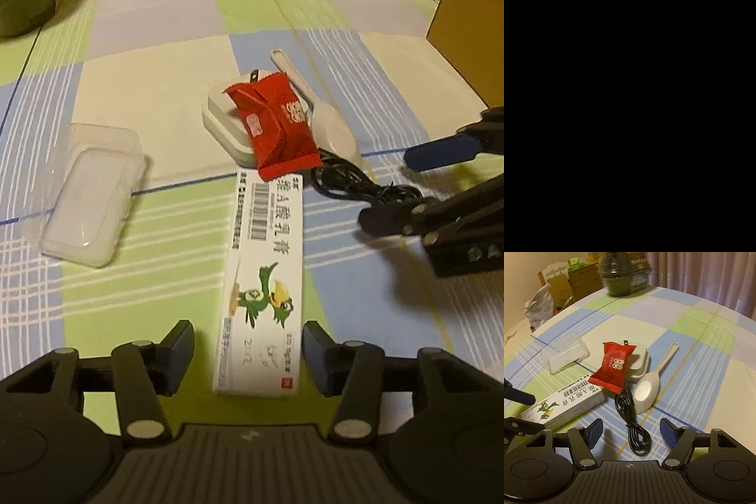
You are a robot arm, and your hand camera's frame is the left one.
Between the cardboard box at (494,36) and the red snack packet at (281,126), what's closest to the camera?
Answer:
The red snack packet.
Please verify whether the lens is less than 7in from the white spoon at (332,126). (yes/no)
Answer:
No.
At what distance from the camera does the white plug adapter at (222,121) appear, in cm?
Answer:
Roughly 22.5cm.
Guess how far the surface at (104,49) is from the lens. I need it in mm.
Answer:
Roughly 286mm.
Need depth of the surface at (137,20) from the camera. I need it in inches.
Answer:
Roughly 12.2in.
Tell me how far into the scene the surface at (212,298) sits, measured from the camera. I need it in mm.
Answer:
Roughly 195mm.
